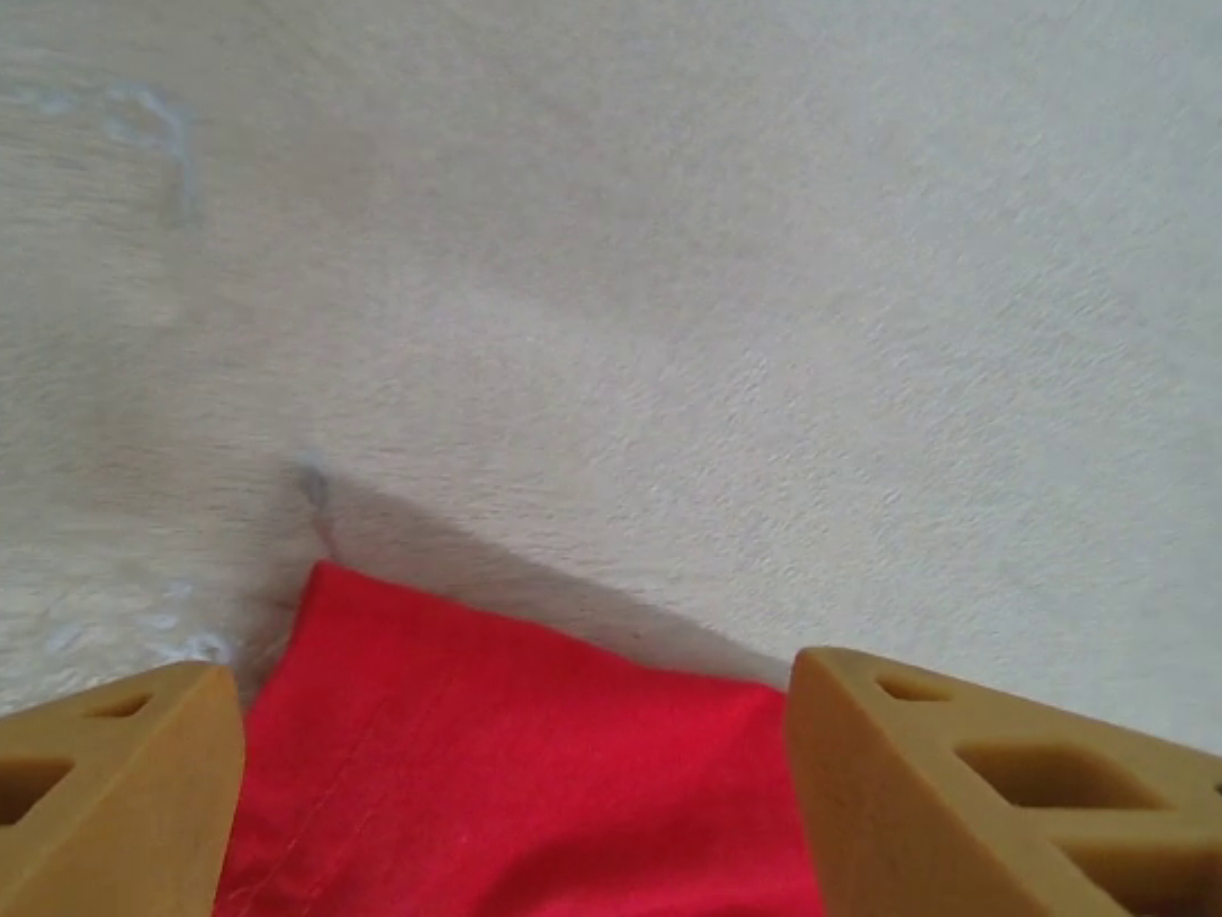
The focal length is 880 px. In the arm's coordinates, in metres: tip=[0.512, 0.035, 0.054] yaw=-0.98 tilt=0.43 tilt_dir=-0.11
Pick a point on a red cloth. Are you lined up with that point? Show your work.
Red cloth: pixel (454, 760)
Spot straight below the gripper: (444, 589)
Offset right in the image ≈ 0.002 m
Offset up in the image ≈ -0.026 m
Image right, in the arm's axes = (cos(yaw), sin(yaw)) = (cos(-0.98), sin(-0.98)) = (0.557, -0.830)
Image up, in the arm's axes = (-sin(yaw), cos(yaw)) = (0.830, 0.557)
Move = offset right · image right + offset up · image up = 0.002 · (0.557, -0.830) + (-0.026) · (0.830, 0.557) = (-0.020, -0.016) m
Goal = tip + move = (0.512, 0.035) + (-0.020, -0.016) = (0.492, 0.019) m
Length of the move = √((-0.020)² + (-0.016)²) = 0.026 m
Lined up (within 0.02 m)? 0.026 ≥ 0.02, so no
